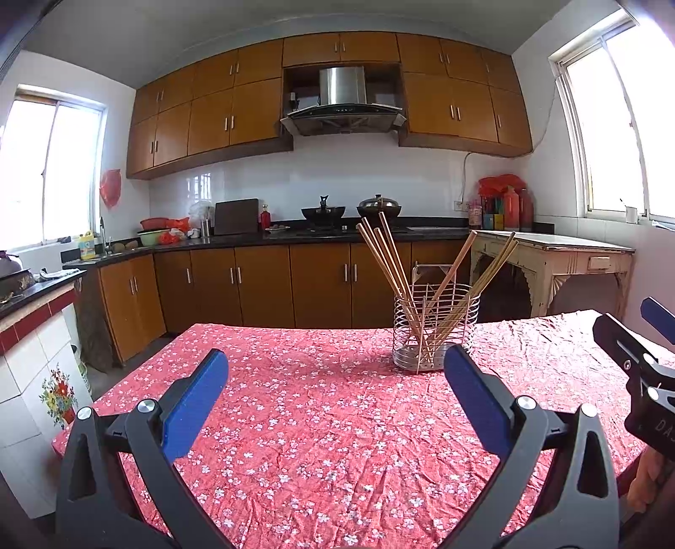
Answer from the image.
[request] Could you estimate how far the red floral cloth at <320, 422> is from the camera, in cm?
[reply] 30.1 centimeters
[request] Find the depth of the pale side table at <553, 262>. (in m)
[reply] 0.732 meters
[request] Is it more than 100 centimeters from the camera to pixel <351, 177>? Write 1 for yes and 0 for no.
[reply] 1
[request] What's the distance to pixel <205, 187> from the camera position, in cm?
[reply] 211.8 centimeters
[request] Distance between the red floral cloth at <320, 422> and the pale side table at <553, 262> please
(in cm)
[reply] 97.2 centimeters
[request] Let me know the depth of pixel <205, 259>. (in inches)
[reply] 65.0 inches
